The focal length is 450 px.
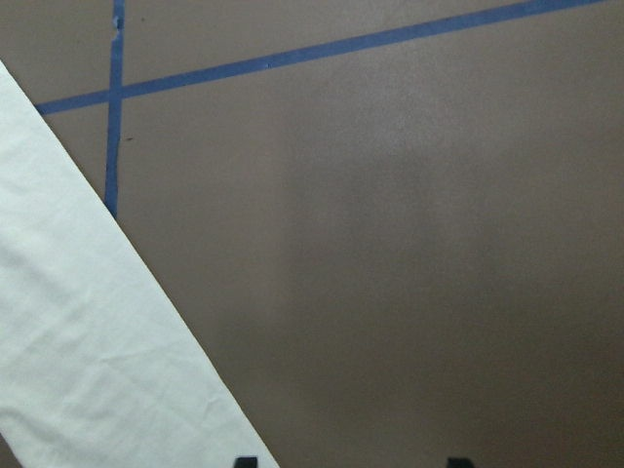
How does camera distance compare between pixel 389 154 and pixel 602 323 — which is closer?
pixel 602 323

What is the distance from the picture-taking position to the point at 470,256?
9.71 inches

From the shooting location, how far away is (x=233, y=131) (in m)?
0.295

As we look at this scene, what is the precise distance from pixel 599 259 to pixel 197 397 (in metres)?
0.230

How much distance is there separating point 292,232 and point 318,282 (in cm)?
3.4

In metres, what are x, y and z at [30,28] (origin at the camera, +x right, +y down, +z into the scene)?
(-0.223, -0.161, 0.354)

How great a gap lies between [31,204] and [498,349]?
31.4cm

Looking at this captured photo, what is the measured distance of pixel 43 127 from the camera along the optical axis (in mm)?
328

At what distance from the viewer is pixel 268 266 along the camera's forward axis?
26.9 cm

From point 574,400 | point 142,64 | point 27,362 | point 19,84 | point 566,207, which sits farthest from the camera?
point 19,84

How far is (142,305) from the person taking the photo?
27.9cm

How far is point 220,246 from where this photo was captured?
0.278 meters

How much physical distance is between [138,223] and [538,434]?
258mm

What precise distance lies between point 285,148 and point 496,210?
5.14 inches

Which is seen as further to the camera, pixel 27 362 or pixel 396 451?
pixel 27 362

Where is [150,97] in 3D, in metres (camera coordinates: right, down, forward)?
(-0.113, -0.094, 0.315)

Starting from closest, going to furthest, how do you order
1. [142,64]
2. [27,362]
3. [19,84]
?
[27,362]
[142,64]
[19,84]

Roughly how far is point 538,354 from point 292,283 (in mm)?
136

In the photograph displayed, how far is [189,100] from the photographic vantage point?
1.008ft

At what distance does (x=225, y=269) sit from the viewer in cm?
27.4

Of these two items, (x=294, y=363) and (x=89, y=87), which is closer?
(x=294, y=363)

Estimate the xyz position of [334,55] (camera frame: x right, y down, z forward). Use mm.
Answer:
(14, -115, 292)

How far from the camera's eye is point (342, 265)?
26.0 cm
